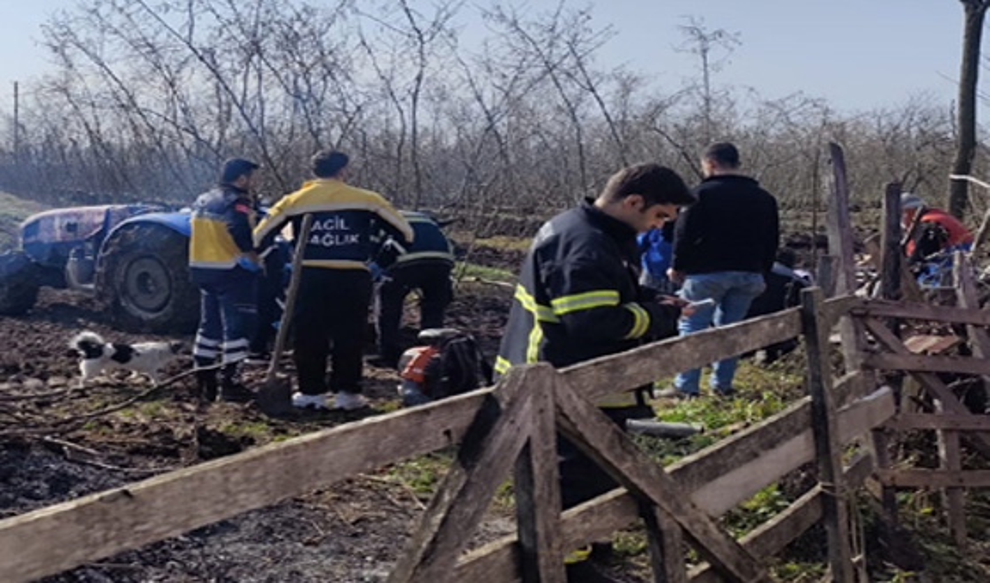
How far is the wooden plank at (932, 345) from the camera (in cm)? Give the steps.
Opposite edges: (903, 342), (959, 343)
True size ≈ 30.4 cm
Apparent size = sqrt((959 - 903)^2 + (343 - 342)^2) = 56 px
Focal length ≈ 970 px
Distance = focal length * true size / apparent size = 970 * 30.4 / 56 = 526.6 cm
